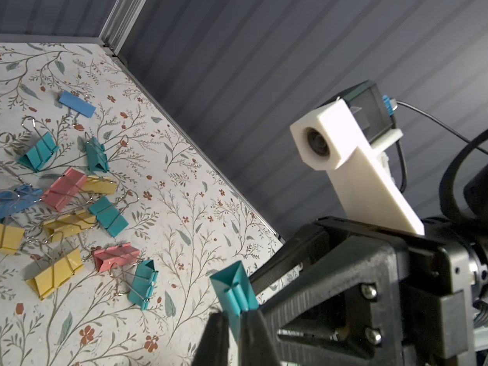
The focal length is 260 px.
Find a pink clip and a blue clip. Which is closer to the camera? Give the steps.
Pink clip: at (119, 256), depth ≈ 33.6 cm
Blue clip: at (230, 281), depth ≈ 13.2 cm
Comparison: 13.2 < 33.6
Closer to the camera: blue clip
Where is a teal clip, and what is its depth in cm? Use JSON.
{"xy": [108, 215], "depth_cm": 35.7}
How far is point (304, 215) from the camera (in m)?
0.705
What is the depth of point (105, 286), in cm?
31.7
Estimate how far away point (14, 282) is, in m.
0.261
